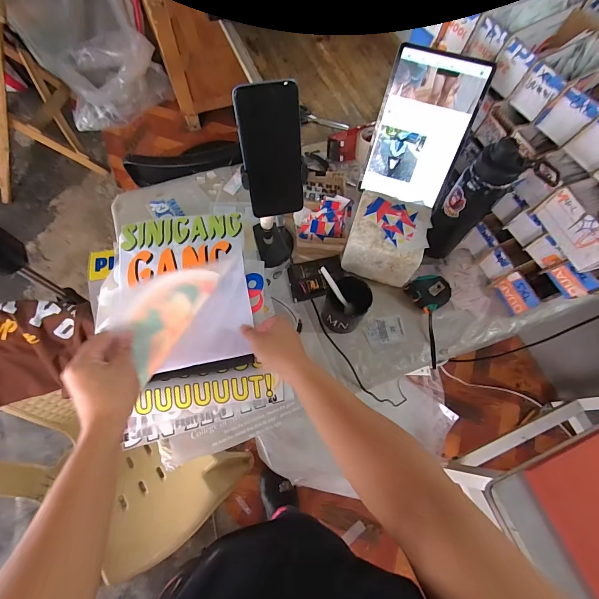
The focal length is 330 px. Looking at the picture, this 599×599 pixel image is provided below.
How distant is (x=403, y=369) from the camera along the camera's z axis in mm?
635

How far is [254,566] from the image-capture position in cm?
34.3

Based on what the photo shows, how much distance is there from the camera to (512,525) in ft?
1.461

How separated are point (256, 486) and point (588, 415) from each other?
1210mm

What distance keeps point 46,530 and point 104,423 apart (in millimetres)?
96

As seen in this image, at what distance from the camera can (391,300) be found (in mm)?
693

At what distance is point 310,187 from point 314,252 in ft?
0.515

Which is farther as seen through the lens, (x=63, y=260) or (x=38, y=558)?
(x=63, y=260)

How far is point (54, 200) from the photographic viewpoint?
176.1 cm

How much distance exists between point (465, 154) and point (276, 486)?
116.9cm

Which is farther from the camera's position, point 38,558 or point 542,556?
point 542,556

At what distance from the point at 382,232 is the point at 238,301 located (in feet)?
0.976

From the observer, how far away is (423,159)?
2.044 ft

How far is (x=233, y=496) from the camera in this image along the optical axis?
1.200 m

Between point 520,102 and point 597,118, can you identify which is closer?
point 597,118

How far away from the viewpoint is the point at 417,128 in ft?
1.974

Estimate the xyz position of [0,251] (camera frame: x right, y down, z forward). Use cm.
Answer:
(-61.5, -9.9, 67.2)

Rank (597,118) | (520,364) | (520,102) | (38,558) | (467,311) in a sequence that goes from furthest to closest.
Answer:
(520,364) > (467,311) > (520,102) > (597,118) > (38,558)

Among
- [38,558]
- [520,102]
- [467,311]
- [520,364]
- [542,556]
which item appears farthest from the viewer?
[520,364]

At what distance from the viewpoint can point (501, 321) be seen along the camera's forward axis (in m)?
0.686

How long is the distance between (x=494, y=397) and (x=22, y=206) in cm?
248.1

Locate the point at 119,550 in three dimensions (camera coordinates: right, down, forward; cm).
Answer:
(-42.5, 59.0, 77.0)

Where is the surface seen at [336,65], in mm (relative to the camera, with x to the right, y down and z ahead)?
(118, -748, 1043)
